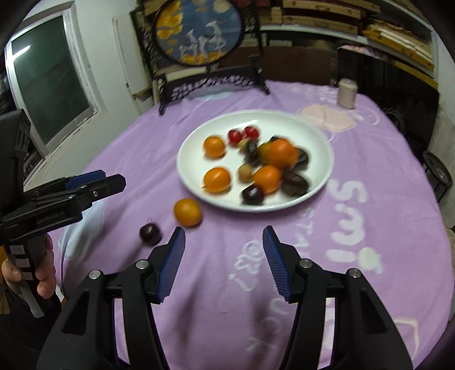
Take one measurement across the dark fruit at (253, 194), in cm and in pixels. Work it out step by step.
Actual size ≈ 2.6 cm
Edges: (242, 194), (263, 194)
Size in the image = 263 - 242 = 21 px
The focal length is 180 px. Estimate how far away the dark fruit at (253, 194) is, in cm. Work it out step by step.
Depth = focal length · actual size / size in the image = 180 · 2.6 / 21 = 22.3 cm
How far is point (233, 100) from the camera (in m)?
0.518
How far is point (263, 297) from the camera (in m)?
0.153
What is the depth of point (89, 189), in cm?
12.2
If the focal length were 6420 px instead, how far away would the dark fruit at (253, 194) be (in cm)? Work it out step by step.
Depth = focal length · actual size / size in the image = 6420 · 2.6 / 21 = 794.9 cm
